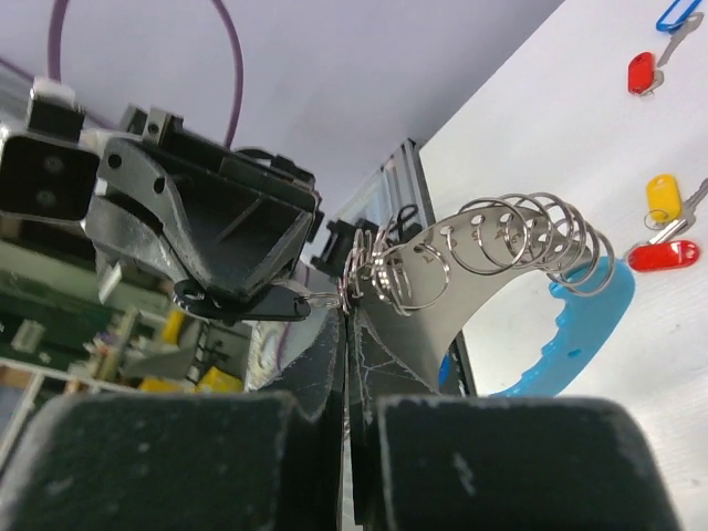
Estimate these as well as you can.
Question: how far between pixel column 648, row 232 and pixel column 288, row 253
Report lengths in metres. Tell me briefly.
Answer: 0.336 m

Question: dist pixel column 520, row 125 to pixel column 158, row 248 (metres)? Tell me briefly.
Answer: About 0.504 m apart.

Question: Work out how far pixel column 520, row 125 is from the camera's viewpoint. Report lengths in metres. Tell me briefly.
Answer: Pixel column 520, row 125 sits about 0.548 m away.

Question: I want to know how far pixel column 211, row 146 is from the camera. Report lengths in metres. Tell me briefly.
Answer: Somewhere near 0.214 m.

Question: Can you tell if pixel column 334, row 263 is more than 1 m away from the camera?
Answer: Nope.

Question: Between pixel column 211, row 146 and pixel column 334, row 263, how far is it (metres)? Tell me briefly.
Answer: Approximately 0.294 m.

